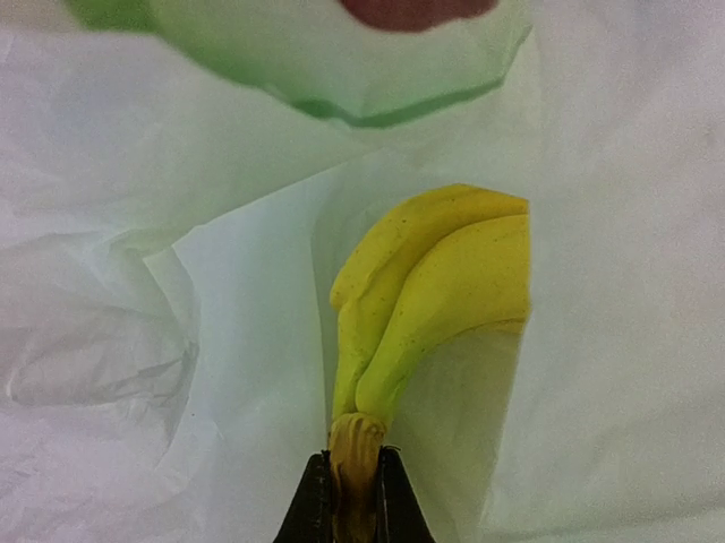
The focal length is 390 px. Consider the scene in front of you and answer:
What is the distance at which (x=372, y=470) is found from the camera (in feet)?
0.27

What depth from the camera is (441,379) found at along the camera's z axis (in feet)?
0.37

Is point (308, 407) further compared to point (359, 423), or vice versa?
point (308, 407)

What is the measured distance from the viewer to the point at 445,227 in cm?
10.6

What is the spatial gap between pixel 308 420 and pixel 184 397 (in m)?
0.05

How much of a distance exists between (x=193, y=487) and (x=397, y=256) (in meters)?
0.11

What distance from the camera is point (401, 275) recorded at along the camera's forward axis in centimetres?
10.5

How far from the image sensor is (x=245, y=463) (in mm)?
128

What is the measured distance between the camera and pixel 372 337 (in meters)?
0.10

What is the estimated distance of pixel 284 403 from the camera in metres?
0.14

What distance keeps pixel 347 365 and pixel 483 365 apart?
44 mm

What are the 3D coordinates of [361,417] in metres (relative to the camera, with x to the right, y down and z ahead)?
(0.002, 0.035, 0.090)

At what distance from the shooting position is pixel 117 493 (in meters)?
0.12

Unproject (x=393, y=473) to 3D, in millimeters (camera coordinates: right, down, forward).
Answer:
(9, 44, 77)

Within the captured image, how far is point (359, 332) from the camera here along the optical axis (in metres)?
0.10

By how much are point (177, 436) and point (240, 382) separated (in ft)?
0.11

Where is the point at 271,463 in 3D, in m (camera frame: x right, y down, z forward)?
(-0.030, 0.070, 0.129)

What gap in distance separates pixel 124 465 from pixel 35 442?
4.9 centimetres

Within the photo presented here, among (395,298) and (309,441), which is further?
(309,441)

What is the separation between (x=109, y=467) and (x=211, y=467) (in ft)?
0.15

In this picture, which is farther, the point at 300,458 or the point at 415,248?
the point at 300,458
